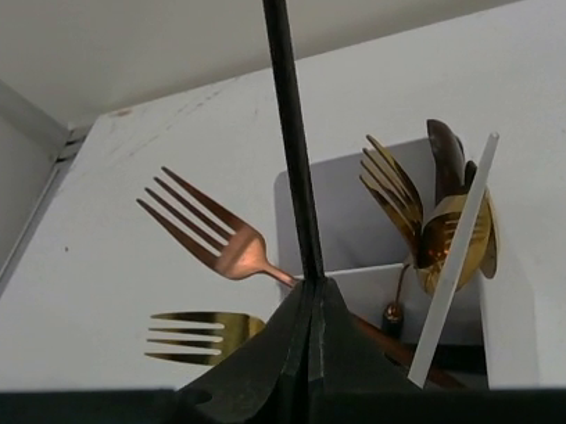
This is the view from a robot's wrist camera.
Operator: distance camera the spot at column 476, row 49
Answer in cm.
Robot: ~42.2 cm
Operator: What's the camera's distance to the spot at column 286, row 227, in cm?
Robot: ~26.4 cm
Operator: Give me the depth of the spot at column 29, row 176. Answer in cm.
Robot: ~81.9 cm
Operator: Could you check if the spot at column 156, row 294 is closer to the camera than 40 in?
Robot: Yes
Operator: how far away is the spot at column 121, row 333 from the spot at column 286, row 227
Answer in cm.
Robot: ~27.5 cm
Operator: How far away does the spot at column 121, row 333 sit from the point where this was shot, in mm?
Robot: ~480 mm
